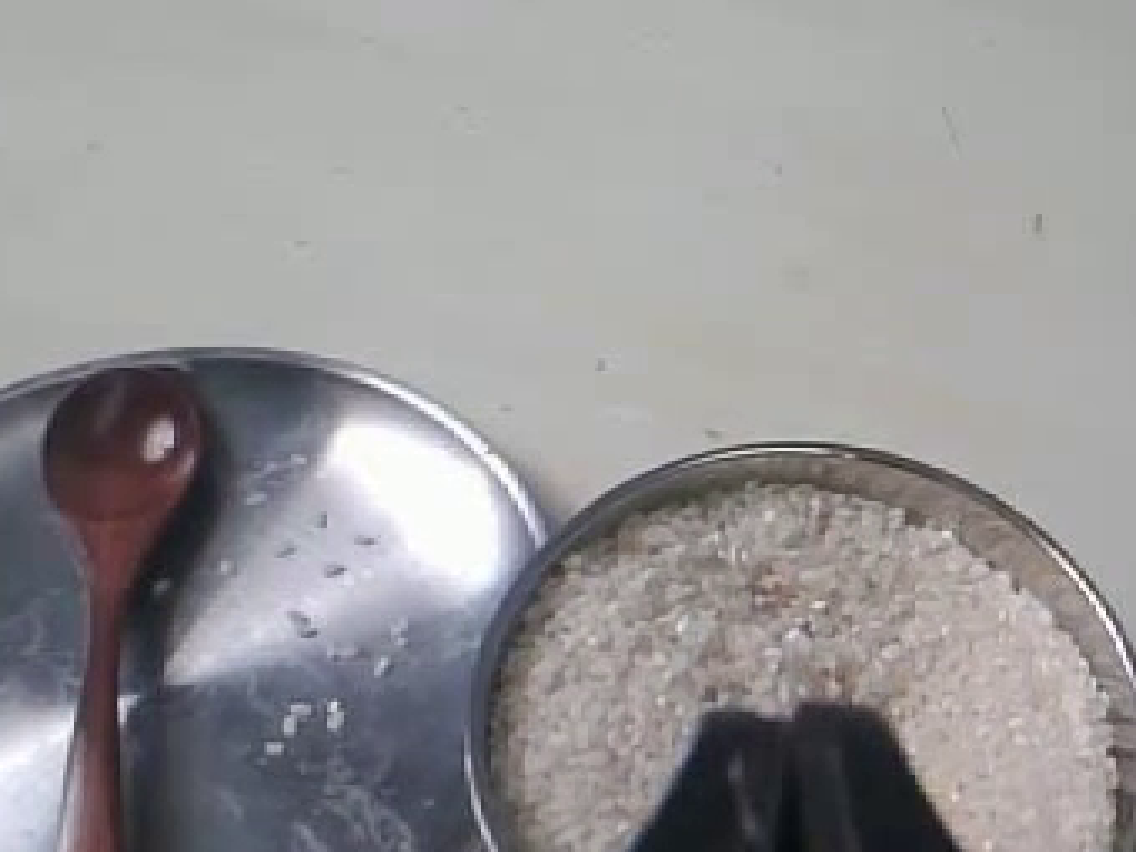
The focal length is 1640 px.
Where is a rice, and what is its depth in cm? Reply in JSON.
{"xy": [753, 596], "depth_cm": 36.9}
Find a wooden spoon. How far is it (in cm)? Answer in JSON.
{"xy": [121, 439], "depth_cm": 43.6}
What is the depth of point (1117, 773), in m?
0.335
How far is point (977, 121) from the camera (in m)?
0.577
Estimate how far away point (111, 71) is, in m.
0.568
